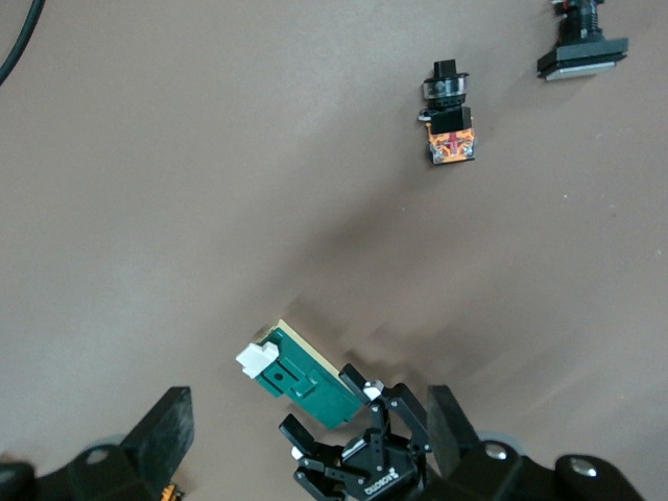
viewer distance to the spot at (327, 403):
40.5 centimetres
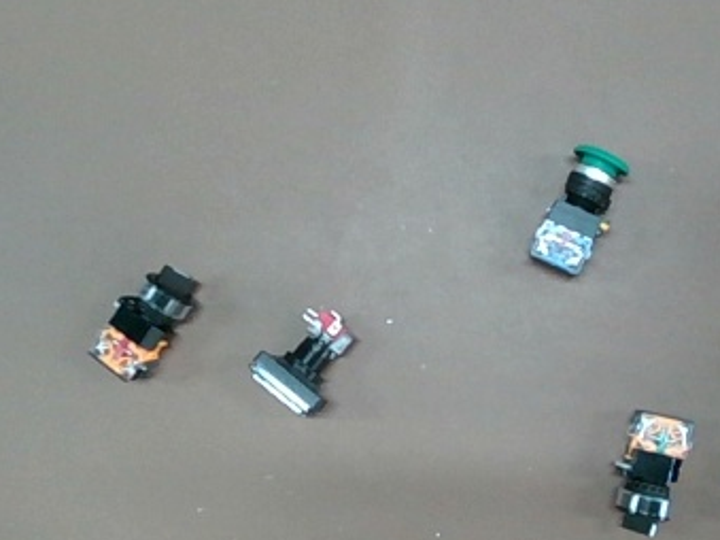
viewer distance to the spot at (438, 90):
55.6 centimetres
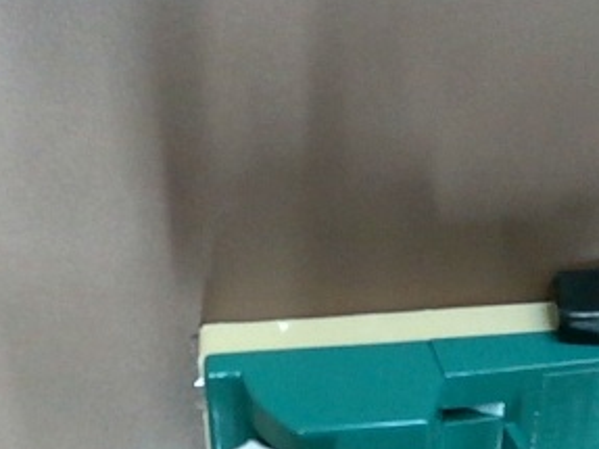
viewer distance to the spot at (449, 427):
17.5 centimetres
